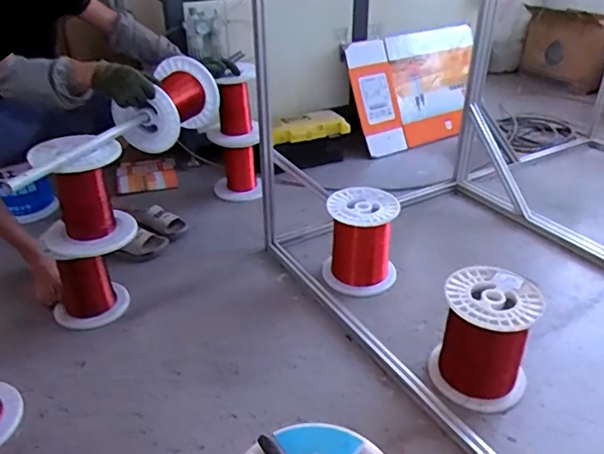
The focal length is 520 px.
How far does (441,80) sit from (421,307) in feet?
4.36

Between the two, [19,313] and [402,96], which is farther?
[402,96]

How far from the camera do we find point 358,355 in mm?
1228

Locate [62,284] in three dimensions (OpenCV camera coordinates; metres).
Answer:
(-0.632, 0.151, 1.363)

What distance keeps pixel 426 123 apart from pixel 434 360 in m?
1.30

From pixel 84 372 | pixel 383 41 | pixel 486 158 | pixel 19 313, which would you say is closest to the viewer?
pixel 84 372

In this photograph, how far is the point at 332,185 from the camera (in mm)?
2166

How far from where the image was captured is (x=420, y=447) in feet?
3.36

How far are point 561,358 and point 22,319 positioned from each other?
4.497 feet

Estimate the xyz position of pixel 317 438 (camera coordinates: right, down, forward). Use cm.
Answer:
(1.6, 22.2, 54.2)

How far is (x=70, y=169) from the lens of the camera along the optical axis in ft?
3.84

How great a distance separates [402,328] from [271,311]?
351 millimetres

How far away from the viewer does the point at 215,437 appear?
1.05 m

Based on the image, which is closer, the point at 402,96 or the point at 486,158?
the point at 486,158

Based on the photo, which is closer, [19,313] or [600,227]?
[19,313]

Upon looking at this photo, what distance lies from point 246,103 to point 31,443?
1172mm

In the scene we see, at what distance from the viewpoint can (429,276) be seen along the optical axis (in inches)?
57.87

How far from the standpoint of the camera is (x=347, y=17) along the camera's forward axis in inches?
77.31

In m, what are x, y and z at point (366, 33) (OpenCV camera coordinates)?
(0.262, -0.786, 2.103)

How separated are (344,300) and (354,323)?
0.10m

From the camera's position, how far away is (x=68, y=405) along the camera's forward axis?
3.716ft

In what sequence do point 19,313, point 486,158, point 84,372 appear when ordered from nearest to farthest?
point 84,372, point 19,313, point 486,158

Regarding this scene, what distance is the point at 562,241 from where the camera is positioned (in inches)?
63.07
